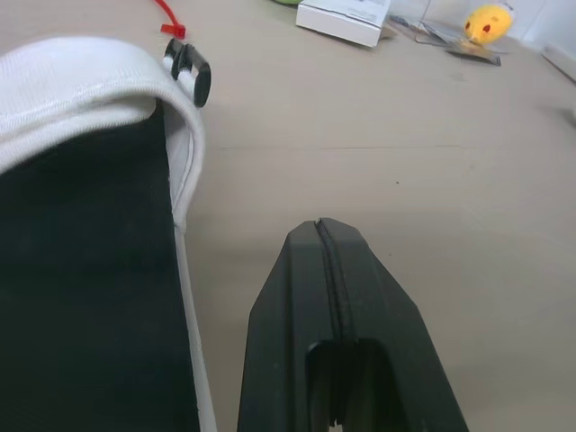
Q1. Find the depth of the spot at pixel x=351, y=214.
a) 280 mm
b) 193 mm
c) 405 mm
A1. b)

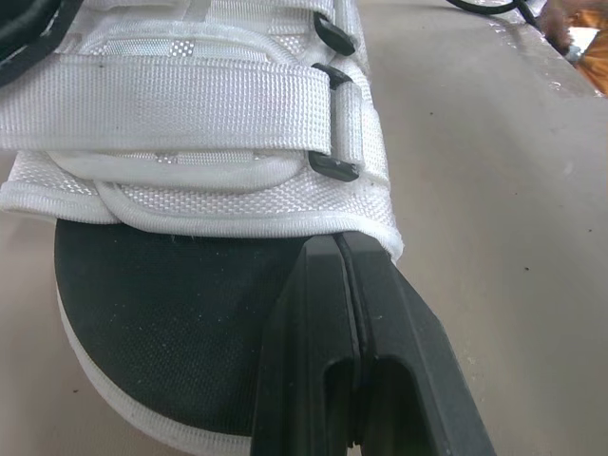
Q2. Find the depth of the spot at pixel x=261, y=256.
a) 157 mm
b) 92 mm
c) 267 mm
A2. b)

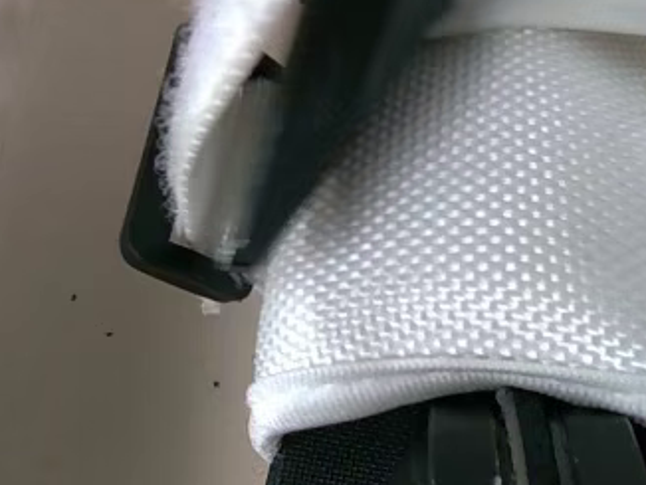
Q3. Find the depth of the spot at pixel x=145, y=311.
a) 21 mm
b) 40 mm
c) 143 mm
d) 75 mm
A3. c)

